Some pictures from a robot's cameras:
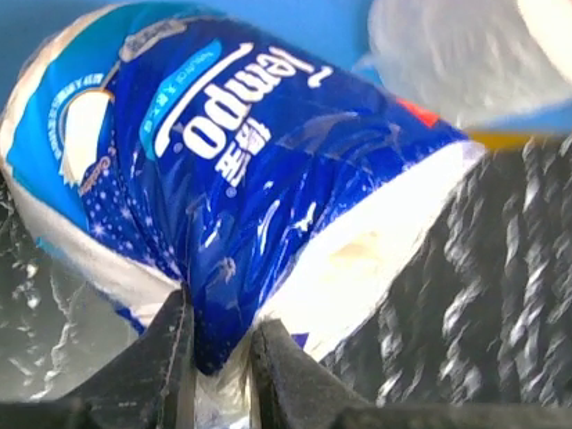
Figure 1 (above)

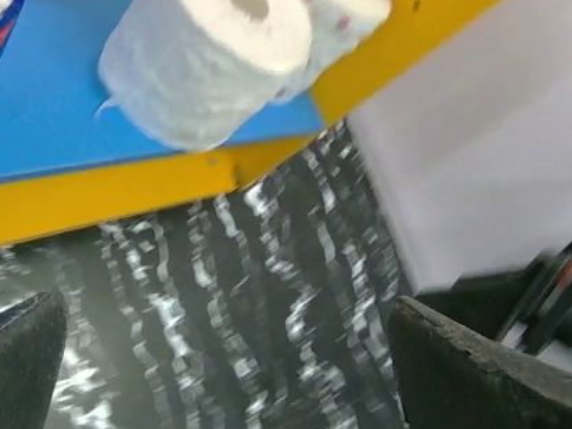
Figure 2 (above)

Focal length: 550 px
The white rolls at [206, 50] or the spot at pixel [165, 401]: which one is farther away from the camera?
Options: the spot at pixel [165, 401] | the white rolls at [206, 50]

the spot at pixel [165, 401]

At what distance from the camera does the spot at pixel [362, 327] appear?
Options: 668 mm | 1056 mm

668 mm

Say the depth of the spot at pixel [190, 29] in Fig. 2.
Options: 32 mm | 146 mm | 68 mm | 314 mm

314 mm

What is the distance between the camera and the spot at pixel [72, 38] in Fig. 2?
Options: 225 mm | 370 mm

370 mm

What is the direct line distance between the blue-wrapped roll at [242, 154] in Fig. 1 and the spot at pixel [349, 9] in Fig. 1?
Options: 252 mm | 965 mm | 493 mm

252 mm

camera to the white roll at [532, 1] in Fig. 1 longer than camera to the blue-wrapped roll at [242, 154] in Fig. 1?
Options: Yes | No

Yes

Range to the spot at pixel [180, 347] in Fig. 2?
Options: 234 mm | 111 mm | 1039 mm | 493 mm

493 mm

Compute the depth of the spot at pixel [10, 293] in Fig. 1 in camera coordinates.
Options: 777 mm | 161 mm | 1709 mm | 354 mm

354 mm

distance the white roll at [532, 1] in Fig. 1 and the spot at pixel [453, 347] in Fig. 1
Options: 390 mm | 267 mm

390 mm

